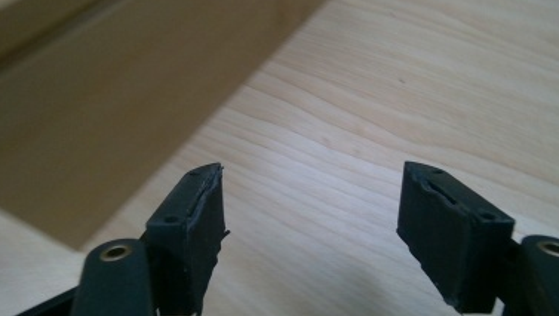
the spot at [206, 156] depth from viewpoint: 15.8 centimetres.
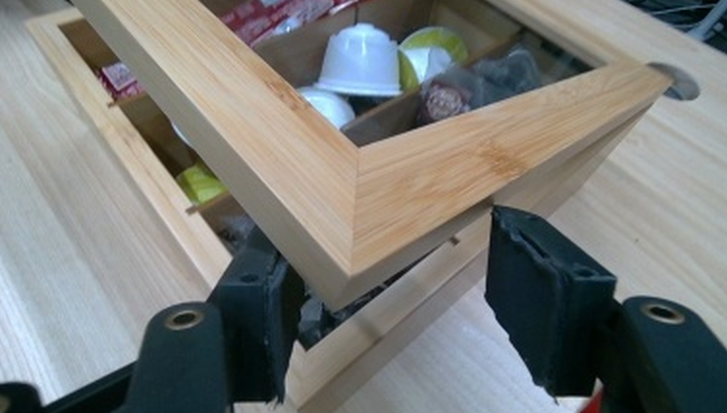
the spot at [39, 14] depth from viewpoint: 32.4 centimetres.
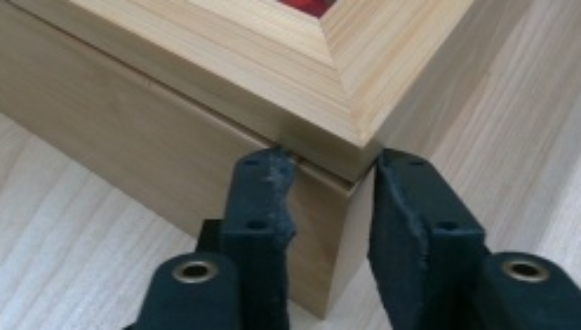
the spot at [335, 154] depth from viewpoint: 9.4 centimetres.
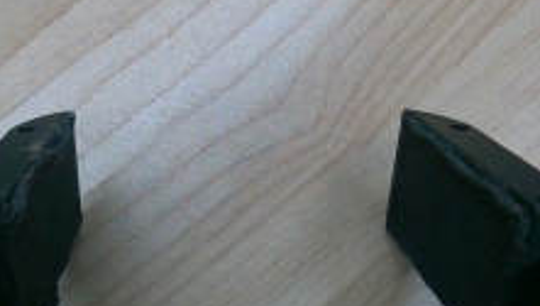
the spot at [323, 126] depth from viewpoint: 11.6 centimetres.
